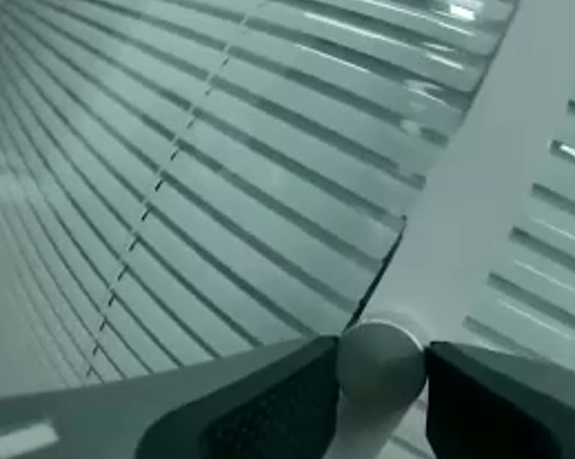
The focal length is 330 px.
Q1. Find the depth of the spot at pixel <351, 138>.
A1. 6.4 inches.

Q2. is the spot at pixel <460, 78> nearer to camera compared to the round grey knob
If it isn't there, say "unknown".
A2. Nope.

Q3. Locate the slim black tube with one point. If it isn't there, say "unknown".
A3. unknown

